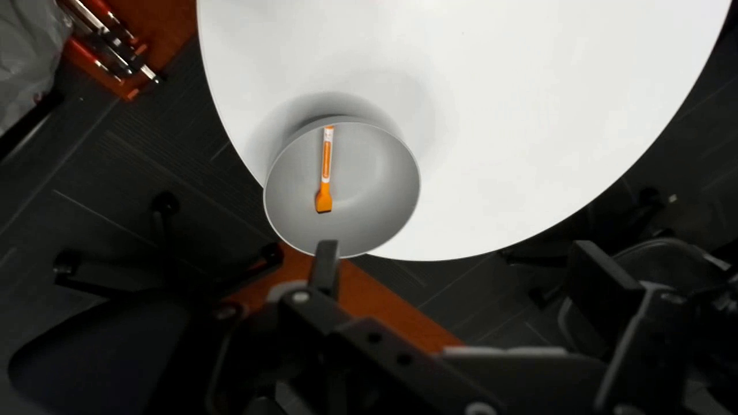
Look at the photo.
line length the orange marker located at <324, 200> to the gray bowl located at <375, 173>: 7.2 centimetres.
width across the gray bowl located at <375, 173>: 16.5 centimetres.
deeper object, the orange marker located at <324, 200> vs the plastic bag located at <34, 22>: The plastic bag.
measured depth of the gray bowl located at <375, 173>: 52.0 centimetres.
